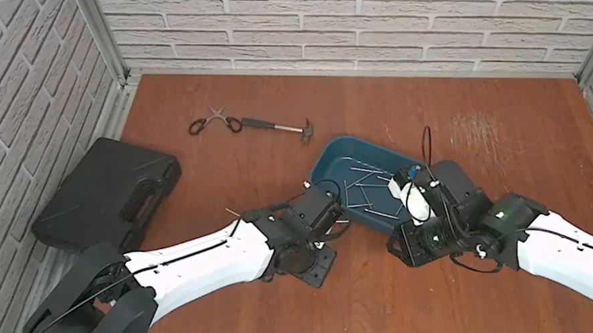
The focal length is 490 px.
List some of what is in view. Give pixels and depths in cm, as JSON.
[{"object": "black plastic tool case", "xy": [113, 180], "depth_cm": 96.5}, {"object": "small black-handled hammer", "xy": [306, 131], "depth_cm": 110.3}, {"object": "black-handled scissors", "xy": [197, 127], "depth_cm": 112.0}]
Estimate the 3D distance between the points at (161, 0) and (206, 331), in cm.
71.5
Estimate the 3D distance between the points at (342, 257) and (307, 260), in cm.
21.2
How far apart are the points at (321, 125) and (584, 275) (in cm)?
70.2
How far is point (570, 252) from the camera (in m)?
0.524
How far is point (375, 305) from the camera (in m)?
0.875
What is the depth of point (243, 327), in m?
0.848
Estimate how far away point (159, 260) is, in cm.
49.5
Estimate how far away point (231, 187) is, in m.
1.028
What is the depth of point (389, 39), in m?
1.189
